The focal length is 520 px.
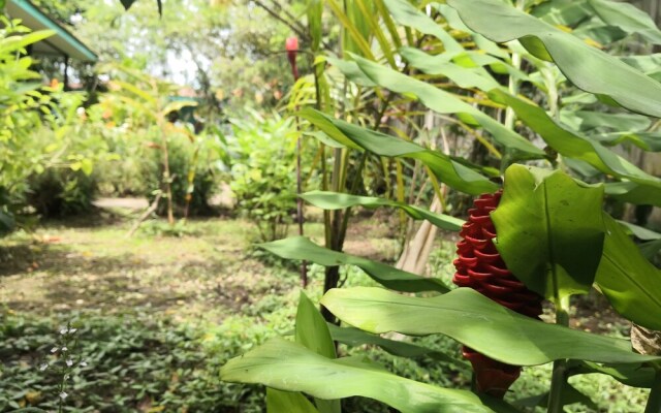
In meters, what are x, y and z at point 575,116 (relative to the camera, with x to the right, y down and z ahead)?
(0.60, -0.22, 1.27)

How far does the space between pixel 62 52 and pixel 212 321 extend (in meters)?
10.4

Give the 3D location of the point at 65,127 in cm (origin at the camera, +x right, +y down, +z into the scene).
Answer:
(-212, -63, 413)

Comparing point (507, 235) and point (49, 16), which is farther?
point (49, 16)

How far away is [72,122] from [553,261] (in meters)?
5.68

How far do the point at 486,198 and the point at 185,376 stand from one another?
1.79 meters

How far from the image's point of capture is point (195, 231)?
5512 millimetres

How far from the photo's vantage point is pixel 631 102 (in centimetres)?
40

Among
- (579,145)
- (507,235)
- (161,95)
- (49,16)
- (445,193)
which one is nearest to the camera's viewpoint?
(507,235)

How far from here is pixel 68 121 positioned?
4.77m

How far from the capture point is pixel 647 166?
3404 mm

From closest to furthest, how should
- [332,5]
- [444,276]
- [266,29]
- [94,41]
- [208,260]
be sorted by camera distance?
1. [332,5]
2. [444,276]
3. [208,260]
4. [266,29]
5. [94,41]

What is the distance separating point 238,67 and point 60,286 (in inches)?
531

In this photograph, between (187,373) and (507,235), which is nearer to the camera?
(507,235)

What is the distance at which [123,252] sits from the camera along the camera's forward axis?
4395mm

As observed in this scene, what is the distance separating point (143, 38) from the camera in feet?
73.6

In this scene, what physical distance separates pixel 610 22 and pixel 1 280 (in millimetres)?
3592

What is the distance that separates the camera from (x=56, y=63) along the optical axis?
16984 millimetres

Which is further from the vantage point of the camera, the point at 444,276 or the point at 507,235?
the point at 444,276

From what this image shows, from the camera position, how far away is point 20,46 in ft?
9.17

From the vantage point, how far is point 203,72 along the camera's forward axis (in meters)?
19.5

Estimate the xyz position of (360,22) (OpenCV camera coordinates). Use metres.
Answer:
(0.09, -0.55, 1.54)

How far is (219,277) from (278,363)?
11.1ft
